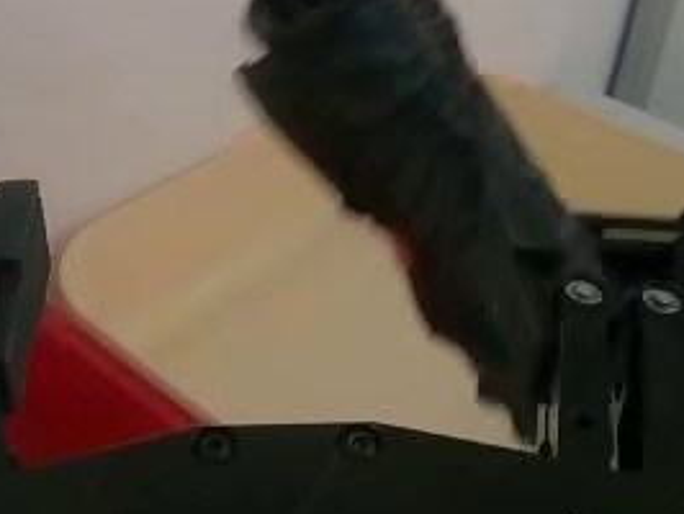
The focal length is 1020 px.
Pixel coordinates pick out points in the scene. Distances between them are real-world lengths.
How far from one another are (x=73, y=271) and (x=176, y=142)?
3.68 inches

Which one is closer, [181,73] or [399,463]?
[399,463]

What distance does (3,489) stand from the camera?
0.377 ft

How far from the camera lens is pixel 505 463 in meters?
0.122

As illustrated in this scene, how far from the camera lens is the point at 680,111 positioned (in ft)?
3.265

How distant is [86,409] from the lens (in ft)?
1.488

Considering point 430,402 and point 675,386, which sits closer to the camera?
point 675,386

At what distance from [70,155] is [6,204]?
1.058ft

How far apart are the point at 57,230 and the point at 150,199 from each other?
0.062 metres

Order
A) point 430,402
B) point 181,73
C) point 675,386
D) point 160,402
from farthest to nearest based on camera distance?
1. point 430,402
2. point 181,73
3. point 160,402
4. point 675,386

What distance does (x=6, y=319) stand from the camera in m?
0.153

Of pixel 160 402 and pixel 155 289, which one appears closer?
pixel 160 402

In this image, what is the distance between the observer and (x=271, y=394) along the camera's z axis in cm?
57.9

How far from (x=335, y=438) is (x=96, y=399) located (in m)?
0.343

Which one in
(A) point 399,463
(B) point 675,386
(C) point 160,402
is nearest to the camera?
(A) point 399,463

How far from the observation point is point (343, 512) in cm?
11.5

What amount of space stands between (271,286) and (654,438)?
506 mm

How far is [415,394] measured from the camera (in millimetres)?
598

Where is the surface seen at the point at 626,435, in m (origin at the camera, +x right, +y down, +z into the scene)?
(0.038, 0.024, 0.147)

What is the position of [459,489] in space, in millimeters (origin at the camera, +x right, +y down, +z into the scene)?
(13, 25, 118)

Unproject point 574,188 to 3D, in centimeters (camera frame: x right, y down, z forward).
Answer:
(16.1, -4.9, 72.9)

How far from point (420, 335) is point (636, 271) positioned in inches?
12.29

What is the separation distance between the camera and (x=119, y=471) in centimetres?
11.8
